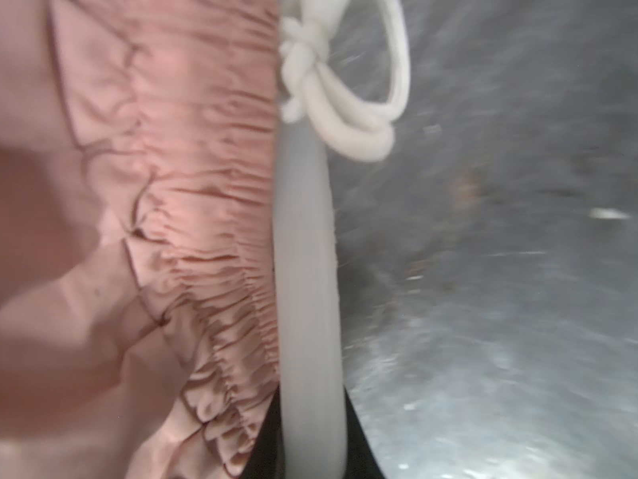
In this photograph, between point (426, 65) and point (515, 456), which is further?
point (426, 65)

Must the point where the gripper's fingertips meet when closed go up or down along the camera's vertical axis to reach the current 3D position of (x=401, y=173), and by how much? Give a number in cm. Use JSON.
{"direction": "up", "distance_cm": 8.7}

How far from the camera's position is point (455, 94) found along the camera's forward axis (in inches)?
5.90

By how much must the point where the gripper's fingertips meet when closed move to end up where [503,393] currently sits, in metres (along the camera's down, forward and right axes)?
(0.021, 0.039, 0.093)

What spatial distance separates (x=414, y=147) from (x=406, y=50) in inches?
2.21

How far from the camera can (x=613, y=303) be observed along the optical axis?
0.12 m

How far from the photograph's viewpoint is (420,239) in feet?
0.50

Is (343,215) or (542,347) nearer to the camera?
(542,347)

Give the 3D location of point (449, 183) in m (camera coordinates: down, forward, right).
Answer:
(-0.029, 0.149, 0.072)

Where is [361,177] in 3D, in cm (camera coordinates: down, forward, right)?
(-3.7, 17.0, 2.7)

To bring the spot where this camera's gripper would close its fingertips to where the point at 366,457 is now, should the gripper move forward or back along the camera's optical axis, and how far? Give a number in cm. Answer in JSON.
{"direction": "back", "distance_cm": 3.1}

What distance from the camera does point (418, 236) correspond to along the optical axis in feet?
0.51

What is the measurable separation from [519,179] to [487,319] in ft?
0.22

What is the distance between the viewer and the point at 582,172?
4.95 inches

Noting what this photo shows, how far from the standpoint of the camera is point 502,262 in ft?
0.45

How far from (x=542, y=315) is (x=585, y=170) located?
0.07m

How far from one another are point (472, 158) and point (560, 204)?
0.04m

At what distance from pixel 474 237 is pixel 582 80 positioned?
0.08m

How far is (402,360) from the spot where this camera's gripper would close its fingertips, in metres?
0.08

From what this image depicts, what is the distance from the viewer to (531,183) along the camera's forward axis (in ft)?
0.44

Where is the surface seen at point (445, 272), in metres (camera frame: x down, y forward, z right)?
(0.017, 0.147, 0.069)

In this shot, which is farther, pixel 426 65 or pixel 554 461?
pixel 426 65

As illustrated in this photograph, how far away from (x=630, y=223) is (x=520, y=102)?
0.07 metres

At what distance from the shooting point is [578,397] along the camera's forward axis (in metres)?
0.12

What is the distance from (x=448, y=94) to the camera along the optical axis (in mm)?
151
